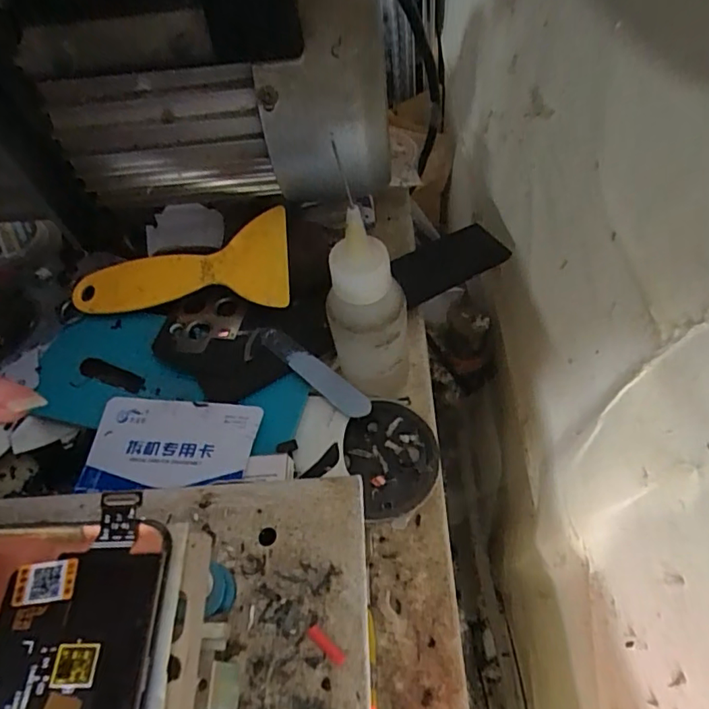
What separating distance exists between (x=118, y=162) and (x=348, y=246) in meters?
0.15

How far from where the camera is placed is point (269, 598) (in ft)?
0.52

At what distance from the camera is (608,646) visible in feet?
0.71

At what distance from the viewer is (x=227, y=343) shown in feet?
0.93

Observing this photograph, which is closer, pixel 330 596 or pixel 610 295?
pixel 330 596

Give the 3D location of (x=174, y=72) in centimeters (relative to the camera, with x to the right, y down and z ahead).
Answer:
(-8.4, -13.2, 24.9)

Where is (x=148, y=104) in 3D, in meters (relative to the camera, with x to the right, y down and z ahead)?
(-0.100, -0.121, 0.258)

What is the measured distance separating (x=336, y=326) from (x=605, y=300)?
107 mm

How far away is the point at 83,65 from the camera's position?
0.25m

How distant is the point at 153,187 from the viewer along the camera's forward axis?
285mm

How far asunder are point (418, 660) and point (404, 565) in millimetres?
36

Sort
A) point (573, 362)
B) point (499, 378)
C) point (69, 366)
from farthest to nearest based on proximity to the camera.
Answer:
point (499, 378), point (69, 366), point (573, 362)

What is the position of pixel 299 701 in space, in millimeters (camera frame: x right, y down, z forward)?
(-15, 94, 144)

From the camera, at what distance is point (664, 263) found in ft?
0.53

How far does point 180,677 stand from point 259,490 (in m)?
0.07

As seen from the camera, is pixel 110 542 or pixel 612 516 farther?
pixel 612 516

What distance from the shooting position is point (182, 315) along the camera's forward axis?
0.984 feet

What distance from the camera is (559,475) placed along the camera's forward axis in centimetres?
24.8

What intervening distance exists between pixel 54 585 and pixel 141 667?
0.03 metres

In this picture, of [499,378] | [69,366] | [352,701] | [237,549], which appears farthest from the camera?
[499,378]

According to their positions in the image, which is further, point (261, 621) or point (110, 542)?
point (261, 621)

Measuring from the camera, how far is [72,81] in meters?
0.25

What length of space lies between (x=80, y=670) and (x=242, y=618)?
0.06 metres
